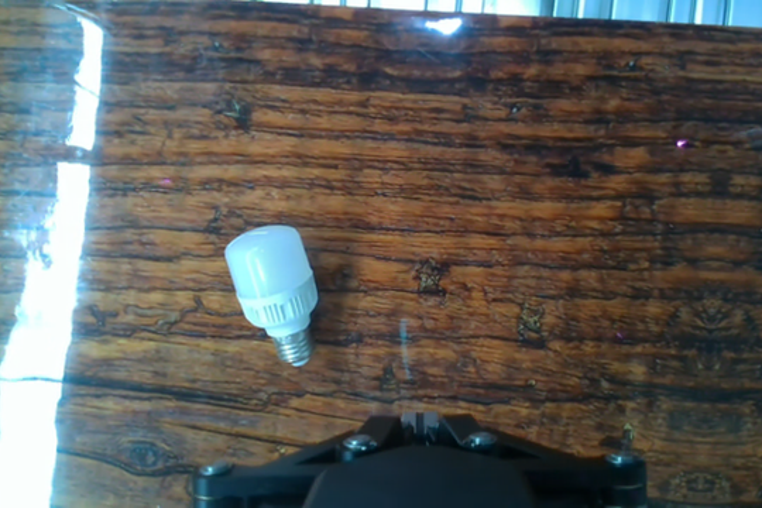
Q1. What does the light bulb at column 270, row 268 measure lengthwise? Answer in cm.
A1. 9.7 cm, roughly.

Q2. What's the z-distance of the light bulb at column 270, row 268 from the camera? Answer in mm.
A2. Close to 396 mm.

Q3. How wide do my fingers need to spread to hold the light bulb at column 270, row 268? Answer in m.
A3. Roughly 0.046 m.

